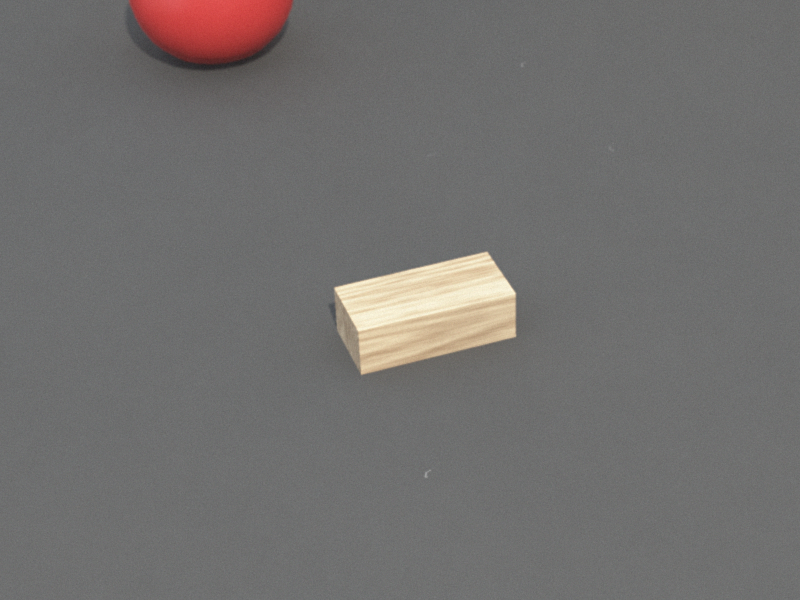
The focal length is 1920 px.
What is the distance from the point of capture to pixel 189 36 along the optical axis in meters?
0.713

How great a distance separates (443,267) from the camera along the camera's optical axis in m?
0.599

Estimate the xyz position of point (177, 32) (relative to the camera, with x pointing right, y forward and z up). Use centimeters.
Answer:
(-8.3, 71.3, 9.9)

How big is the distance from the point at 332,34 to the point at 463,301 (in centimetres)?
20.8

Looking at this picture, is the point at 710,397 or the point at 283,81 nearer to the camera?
the point at 710,397

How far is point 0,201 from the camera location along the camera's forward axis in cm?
67.0

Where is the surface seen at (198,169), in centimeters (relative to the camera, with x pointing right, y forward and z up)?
(-7.2, 68.2, 4.6)

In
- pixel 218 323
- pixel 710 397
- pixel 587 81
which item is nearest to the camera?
pixel 710 397

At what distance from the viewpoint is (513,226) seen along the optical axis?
2.117 ft

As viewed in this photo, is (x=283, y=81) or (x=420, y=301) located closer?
(x=420, y=301)

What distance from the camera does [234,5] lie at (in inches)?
27.84

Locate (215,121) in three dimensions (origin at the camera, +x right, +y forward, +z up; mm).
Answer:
(-68, 708, 66)

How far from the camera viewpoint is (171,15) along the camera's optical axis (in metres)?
0.710

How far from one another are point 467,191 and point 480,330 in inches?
3.43

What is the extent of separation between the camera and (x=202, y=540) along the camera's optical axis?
52.8 centimetres

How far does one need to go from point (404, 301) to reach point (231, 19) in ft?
0.571

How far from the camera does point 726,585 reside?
19.94 inches

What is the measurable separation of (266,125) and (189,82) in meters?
0.046

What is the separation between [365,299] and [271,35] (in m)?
0.178

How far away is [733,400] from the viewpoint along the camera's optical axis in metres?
0.567

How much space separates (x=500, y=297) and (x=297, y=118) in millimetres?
155

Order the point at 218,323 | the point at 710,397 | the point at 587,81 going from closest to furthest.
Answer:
1. the point at 710,397
2. the point at 218,323
3. the point at 587,81
